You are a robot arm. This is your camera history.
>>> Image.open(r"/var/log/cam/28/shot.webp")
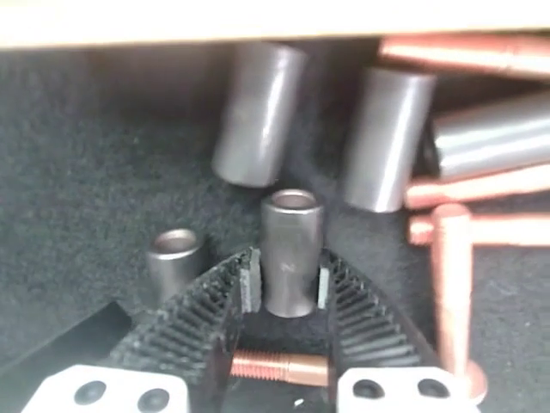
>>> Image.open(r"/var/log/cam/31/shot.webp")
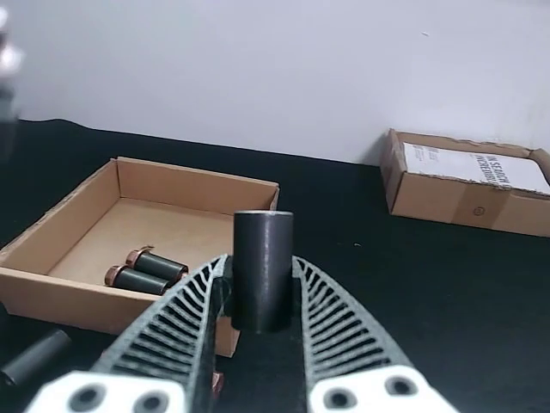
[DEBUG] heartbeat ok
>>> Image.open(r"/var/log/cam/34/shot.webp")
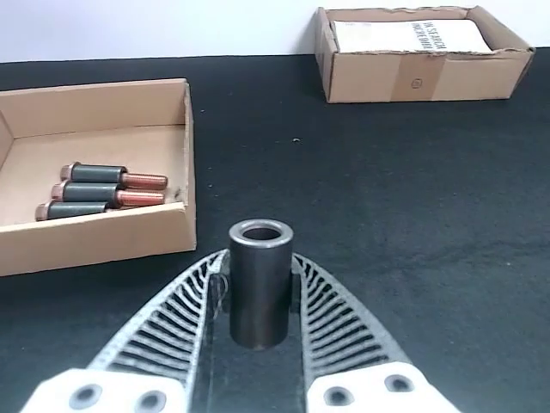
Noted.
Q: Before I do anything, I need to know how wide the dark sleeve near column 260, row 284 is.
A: Around 19mm
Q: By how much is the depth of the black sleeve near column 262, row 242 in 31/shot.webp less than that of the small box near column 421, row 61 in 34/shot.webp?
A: 243mm
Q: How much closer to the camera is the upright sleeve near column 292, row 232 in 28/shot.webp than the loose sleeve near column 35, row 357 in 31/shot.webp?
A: 122mm
